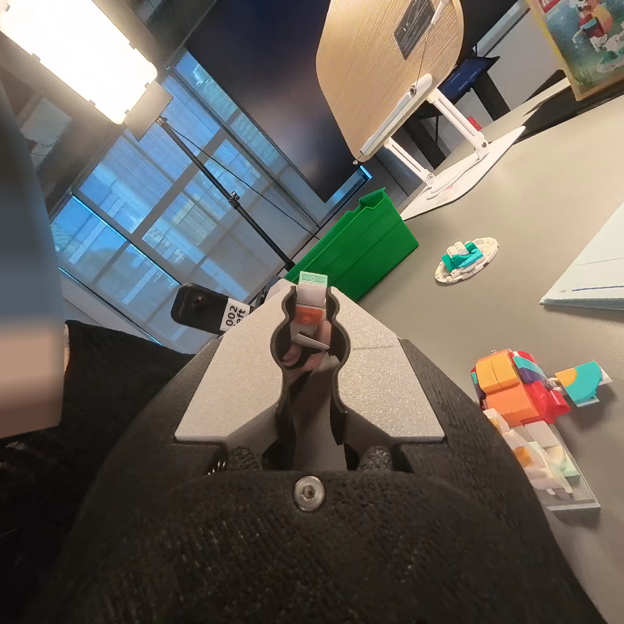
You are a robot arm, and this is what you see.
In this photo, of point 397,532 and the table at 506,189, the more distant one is the table at 506,189.
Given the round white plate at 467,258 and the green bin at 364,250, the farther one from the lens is the green bin.
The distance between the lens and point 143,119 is 0.813 metres.
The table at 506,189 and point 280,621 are 0.425 metres apart.
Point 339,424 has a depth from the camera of 0.075 metres.
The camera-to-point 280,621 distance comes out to 0.037 metres.
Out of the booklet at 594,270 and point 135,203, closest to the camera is the booklet at 594,270.
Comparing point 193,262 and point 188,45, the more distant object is point 193,262.
